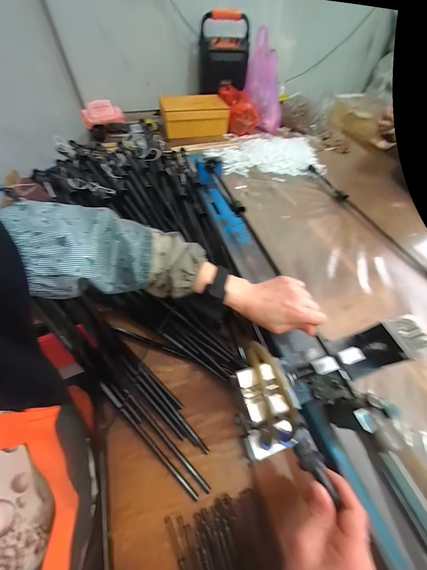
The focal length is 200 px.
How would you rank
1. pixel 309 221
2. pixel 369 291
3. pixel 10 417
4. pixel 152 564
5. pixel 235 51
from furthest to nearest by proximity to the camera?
pixel 235 51
pixel 309 221
pixel 369 291
pixel 152 564
pixel 10 417

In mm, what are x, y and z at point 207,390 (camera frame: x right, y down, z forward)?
(-11, 189, 357)

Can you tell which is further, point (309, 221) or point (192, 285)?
point (309, 221)

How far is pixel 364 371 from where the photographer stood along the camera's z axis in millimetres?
295

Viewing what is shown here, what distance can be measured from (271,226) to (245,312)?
423 millimetres

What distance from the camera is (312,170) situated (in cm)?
74.6

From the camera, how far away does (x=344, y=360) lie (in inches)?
10.23

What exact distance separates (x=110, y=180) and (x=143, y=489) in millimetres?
615

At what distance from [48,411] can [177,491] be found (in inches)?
8.62

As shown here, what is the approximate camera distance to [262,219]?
2.090ft

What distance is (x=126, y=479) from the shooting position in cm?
29.0

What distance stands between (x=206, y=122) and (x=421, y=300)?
996mm

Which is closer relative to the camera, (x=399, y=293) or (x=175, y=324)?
(x=175, y=324)

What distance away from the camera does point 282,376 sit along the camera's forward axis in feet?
0.748

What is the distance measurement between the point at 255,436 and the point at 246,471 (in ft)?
0.449

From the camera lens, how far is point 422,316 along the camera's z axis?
0.456 meters

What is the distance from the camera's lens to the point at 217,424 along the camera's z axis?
33.3 cm

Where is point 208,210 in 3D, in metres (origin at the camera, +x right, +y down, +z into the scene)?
(-0.012, -0.189, 0.503)

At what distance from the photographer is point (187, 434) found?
317 mm

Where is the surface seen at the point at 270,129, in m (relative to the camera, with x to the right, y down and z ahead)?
(0.259, -0.713, 0.912)

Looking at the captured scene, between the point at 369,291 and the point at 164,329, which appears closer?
the point at 164,329

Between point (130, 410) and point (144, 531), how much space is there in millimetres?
143

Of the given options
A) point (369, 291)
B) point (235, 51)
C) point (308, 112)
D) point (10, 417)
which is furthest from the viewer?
point (308, 112)
